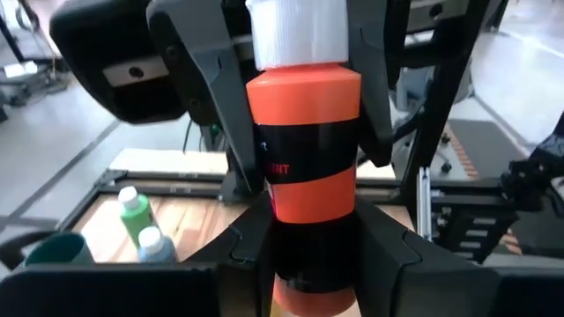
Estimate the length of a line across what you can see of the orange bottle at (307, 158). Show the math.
Physical size ≈ 2.6 cm
Edges: (260, 158), (354, 158)
Apparent size = 354 - 260 = 94 px
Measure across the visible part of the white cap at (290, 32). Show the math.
Physical size ≈ 2.5 cm
Edges: (252, 35), (347, 30)
Apparent size = √((347 - 252)² + (35 - 30)²) = 95 px
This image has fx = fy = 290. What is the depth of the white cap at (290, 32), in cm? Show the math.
Distance from the camera = focal length · physical size / apparent size = 290 · 2.5 / 95 = 7.6 cm
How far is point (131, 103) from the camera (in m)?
0.129
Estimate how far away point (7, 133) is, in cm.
265.4
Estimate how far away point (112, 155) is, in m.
2.360
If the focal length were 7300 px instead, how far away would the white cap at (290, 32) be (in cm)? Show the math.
Distance from the camera = focal length · physical size / apparent size = 7300 · 2.5 / 95 = 192.1 cm
